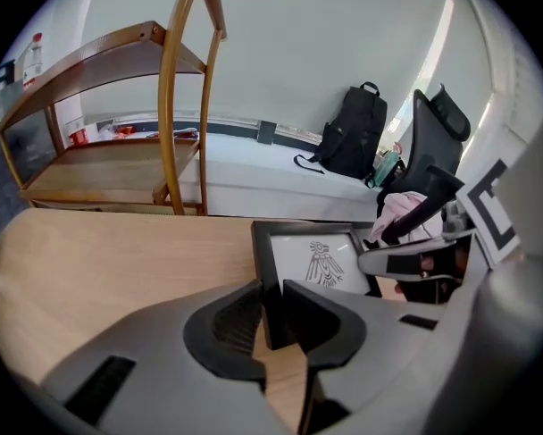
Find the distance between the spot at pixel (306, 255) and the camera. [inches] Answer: 5.1 inches.
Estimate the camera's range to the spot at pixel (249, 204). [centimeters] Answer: 62.4 centimeters.
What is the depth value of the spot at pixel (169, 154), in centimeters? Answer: 15.9 centimeters.
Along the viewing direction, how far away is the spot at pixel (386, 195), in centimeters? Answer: 50.6 centimeters.
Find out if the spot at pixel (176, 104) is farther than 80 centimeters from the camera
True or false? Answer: False.
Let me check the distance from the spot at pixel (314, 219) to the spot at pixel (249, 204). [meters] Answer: 0.417 meters.
